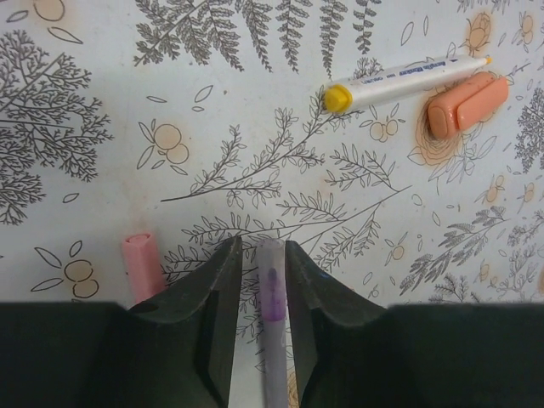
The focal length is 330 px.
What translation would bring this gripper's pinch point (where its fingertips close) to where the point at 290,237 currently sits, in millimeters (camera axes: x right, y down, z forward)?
(14, -3, 15)

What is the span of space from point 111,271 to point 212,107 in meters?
0.076

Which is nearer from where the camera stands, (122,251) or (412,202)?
(122,251)

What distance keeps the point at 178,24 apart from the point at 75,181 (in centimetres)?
6.8

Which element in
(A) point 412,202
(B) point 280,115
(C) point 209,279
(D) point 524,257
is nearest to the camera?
(C) point 209,279

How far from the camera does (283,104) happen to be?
0.145m

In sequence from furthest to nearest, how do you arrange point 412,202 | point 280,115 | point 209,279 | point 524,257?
point 524,257
point 412,202
point 280,115
point 209,279

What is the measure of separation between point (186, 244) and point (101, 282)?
0.118 ft

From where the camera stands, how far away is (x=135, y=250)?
128mm

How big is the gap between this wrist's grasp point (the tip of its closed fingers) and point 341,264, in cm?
5.7

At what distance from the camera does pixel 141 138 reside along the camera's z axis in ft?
0.407

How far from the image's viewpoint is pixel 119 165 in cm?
12.3

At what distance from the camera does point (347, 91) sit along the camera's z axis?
0.478 feet

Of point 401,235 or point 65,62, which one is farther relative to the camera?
point 401,235

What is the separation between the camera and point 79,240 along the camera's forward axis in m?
0.123

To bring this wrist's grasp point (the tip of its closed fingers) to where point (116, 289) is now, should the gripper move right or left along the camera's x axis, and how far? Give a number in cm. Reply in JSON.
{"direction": "left", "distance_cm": 5.8}

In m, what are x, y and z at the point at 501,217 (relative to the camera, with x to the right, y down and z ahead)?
(0.173, 0.007, 0.241)

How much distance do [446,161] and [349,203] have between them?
75mm

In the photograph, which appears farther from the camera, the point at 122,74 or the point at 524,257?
the point at 524,257

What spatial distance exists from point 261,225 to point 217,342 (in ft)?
0.264

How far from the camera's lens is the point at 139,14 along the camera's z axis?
11.4 centimetres

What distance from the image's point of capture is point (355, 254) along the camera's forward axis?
186 mm

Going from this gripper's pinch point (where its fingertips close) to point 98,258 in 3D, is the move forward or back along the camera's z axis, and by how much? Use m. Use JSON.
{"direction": "back", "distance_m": 0.022}

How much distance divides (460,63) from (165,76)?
0.507ft

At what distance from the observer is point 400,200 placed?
0.191m

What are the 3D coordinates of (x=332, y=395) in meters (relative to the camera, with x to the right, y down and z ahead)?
(0.012, 0.035, 0.061)

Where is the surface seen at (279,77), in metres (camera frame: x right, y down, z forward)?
(0.006, -0.055, 0.141)
